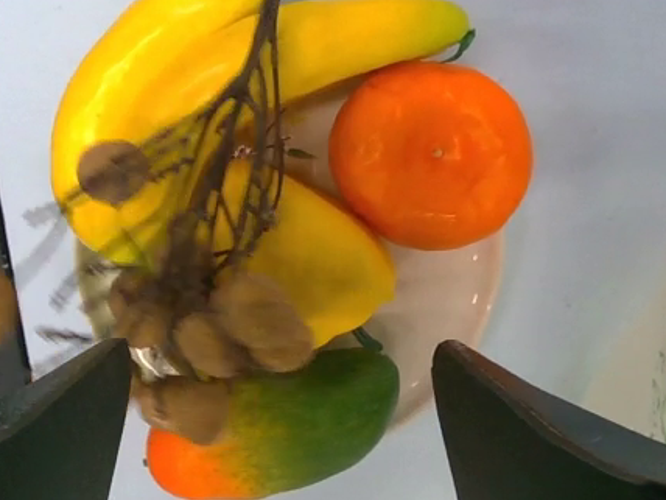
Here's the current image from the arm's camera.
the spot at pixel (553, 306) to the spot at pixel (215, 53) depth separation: 10 centimeters.
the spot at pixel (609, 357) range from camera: 33 centimeters.
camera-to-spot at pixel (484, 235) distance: 26 centimeters.
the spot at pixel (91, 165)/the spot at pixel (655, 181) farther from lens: The spot at pixel (655, 181).
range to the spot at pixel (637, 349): 33 centimeters.
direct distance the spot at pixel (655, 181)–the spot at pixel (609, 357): 9 centimeters.
